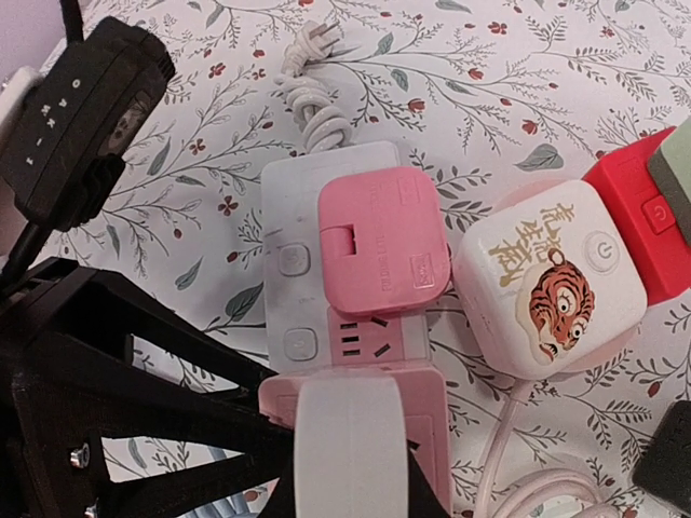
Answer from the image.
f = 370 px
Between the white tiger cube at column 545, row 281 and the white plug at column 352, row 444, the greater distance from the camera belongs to the white tiger cube.
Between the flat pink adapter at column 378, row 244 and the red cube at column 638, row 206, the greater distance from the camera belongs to the flat pink adapter.
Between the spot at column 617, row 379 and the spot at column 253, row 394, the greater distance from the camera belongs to the spot at column 617, row 379.
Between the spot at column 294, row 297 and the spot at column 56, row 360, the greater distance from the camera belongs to the spot at column 294, row 297.
